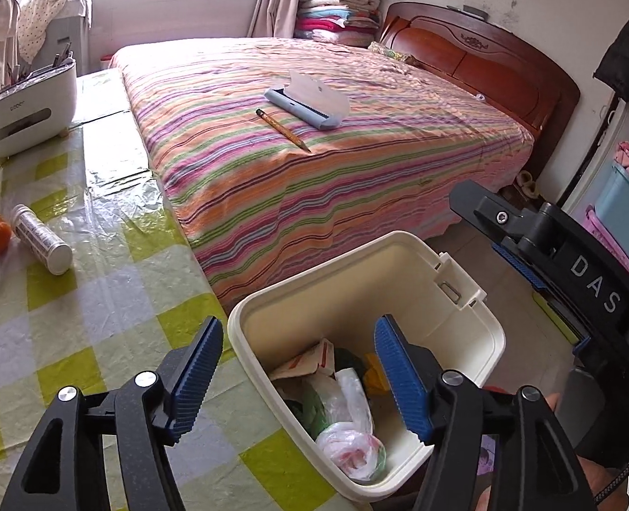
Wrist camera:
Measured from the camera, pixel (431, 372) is 8.0 cm away.
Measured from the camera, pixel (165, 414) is 6.0 cm away.
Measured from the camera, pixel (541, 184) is 143.2 cm away.
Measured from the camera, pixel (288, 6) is 192.9 cm away.
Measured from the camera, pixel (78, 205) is 23.3 cm away.
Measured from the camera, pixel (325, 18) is 189.5 cm away.
